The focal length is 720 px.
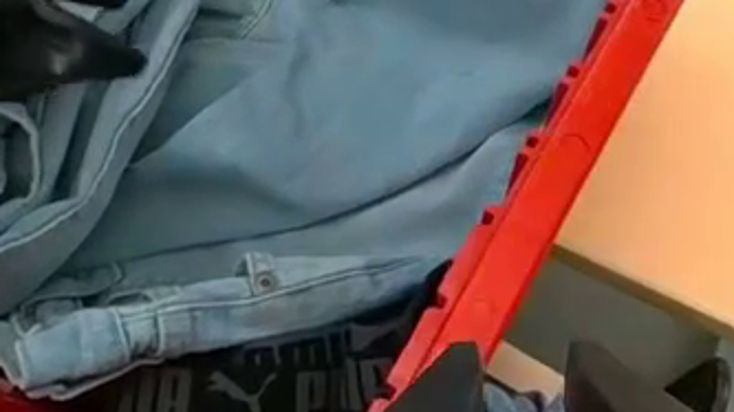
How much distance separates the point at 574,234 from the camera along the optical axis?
428 millimetres

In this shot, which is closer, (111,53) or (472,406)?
(472,406)

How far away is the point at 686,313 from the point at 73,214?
34.0cm

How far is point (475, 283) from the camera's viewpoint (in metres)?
0.215

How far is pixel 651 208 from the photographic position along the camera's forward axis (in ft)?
1.401

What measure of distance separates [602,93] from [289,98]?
23.4 cm

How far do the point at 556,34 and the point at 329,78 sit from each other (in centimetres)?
13.9

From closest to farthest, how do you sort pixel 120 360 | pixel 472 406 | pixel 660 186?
pixel 472 406, pixel 120 360, pixel 660 186

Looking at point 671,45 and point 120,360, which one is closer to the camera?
point 120,360

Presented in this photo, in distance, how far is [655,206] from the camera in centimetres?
42.7

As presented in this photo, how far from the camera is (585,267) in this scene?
42.8 centimetres

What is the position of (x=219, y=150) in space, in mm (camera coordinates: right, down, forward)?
(-78, -29, 404)

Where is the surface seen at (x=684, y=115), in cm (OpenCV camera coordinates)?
(20.7, -5.9, 44.9)

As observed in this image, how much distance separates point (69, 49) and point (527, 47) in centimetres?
24.1

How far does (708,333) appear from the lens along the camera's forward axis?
1.348ft

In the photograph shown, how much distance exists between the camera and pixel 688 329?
1.387 ft

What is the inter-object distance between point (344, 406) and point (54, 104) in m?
0.206

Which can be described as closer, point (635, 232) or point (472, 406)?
point (472, 406)

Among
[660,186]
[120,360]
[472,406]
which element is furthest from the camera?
[660,186]

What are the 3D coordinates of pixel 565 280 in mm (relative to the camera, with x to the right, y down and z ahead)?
(127, 48, 443)

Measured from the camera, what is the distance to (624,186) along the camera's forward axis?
43.6 cm

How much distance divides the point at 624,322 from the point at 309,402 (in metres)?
0.215

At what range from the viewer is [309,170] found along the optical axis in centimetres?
41.3
